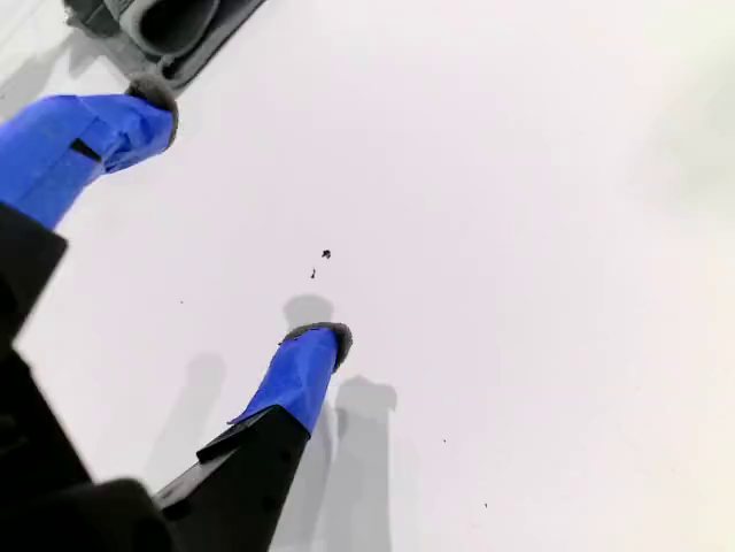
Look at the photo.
Prompt: Find the real distance, not the image one, between the point at [609, 106] and the point at [165, 238]. (Unit: cm) Answer in JSON.
Response: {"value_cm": 17.8}

Prompt: Find the real distance, not the image one, between the point at [275, 28] and the point at [541, 285]. (Unit: cm) Answer in JSON.
Response: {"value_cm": 17.8}

Prompt: Find the real distance, not the image one, between the point at [385, 367] and the point at [191, 40]. (Unit: cm) Answer in JSON.
Response: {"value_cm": 19.4}

